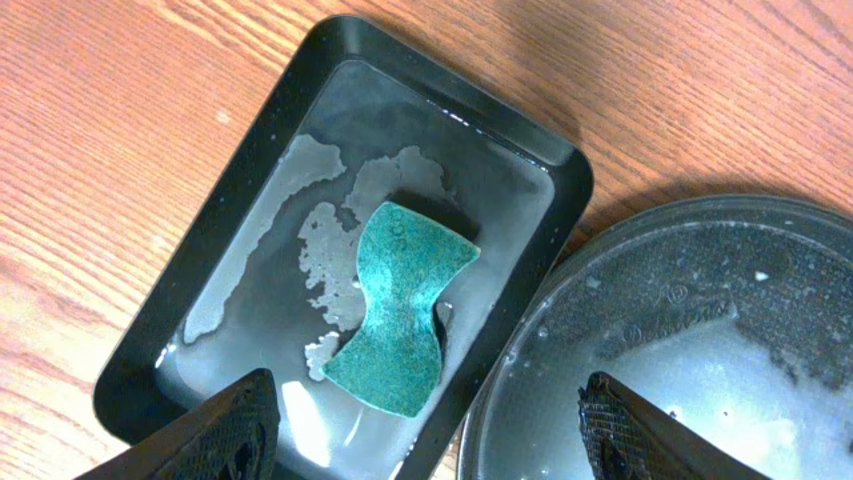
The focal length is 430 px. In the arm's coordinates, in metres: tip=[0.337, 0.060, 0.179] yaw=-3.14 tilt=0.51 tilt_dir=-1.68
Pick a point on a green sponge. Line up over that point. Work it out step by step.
Green sponge: at (401, 307)
Where the gripper would land: (409, 310)
Gap right in the image ≈ -0.005 m
Gap up in the image ≈ 0.002 m
Image right, in the arm's axes = (cos(yaw), sin(yaw)) = (cos(-3.14), sin(-3.14)) = (-1.000, -0.002)
Image up, in the arm's axes = (-sin(yaw), cos(yaw)) = (0.002, -1.000)
Move = gap right * image right + gap up * image up = -0.005 * (-1.000, -0.002) + 0.002 * (0.002, -1.000) = (0.005, -0.002) m
Goal = tip + move = (0.337, 0.060) + (0.005, -0.002) = (0.342, 0.058) m
Length of the move = sqrt(0.005^2 + (-0.002)^2) = 0.005 m
Lined up to begin with (within 0.02 m)? 0.005 < 0.02, so yes
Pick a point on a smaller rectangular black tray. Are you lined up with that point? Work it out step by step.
Smaller rectangular black tray: at (241, 215)
Where the gripper would land: (409, 310)
Gap right in the image ≈ -0.108 m
Gap up in the image ≈ 0.057 m
Image right, in the arm's axes = (cos(yaw), sin(yaw)) = (cos(-3.14), sin(-3.14)) = (-1.000, -0.002)
Image up, in the arm's axes = (-sin(yaw), cos(yaw)) = (0.002, -1.000)
Move = gap right * image right + gap up * image up = -0.108 * (-1.000, -0.002) + 0.057 * (0.002, -1.000) = (0.108, -0.057) m
Goal = tip + move = (0.337, 0.060) + (0.108, -0.057) = (0.445, 0.003) m
Length of the move = sqrt(0.108^2 + (-0.057)^2) = 0.122 m
Lined up (within 0.02 m)? 0.122 >= 0.02, so no
